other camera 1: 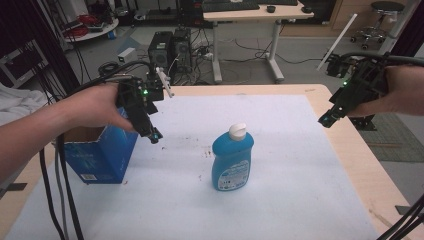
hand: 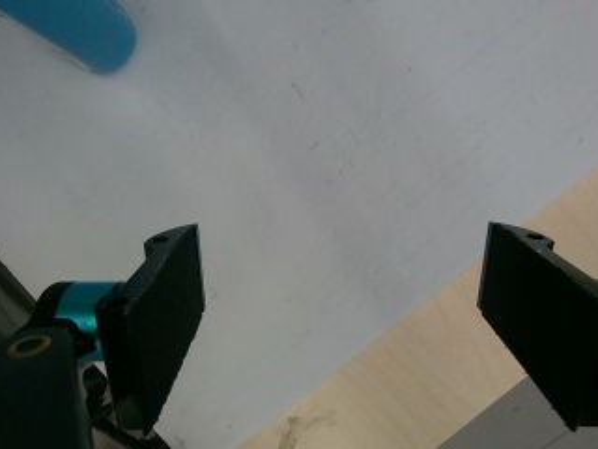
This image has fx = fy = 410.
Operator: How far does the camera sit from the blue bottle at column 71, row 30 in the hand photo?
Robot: approx. 21.5 cm
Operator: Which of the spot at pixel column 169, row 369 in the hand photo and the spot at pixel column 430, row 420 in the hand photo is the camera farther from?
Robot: the spot at pixel column 430, row 420 in the hand photo
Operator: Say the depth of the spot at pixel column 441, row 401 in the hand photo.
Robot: approx. 31.9 cm
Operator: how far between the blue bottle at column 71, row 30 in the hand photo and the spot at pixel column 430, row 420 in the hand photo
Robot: approx. 35.8 cm
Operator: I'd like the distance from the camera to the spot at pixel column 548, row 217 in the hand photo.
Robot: approx. 31.4 cm
